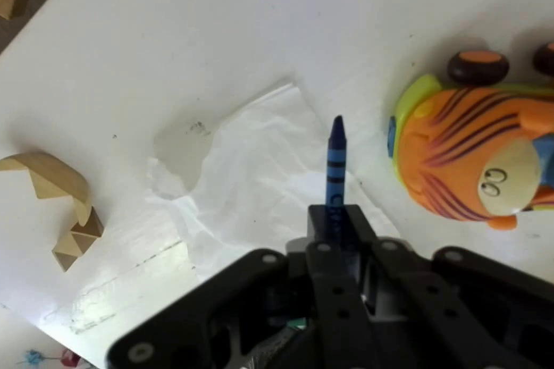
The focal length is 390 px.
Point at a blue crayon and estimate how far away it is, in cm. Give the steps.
Pixel: (336, 141)
Endpoints: (334, 207), (338, 115)
Span in the image = √((338 − 334)² + (207 − 115)²) = 92 px
Actual span ≈ 3.8 cm
Depth = focal length × actual span ÷ span in the image = 390 × 3.8 ÷ 92 = 16.1 cm
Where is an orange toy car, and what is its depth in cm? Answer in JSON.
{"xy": [496, 144], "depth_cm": 18.3}
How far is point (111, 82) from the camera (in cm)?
25.3
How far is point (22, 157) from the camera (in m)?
0.279
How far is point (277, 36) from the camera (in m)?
0.225
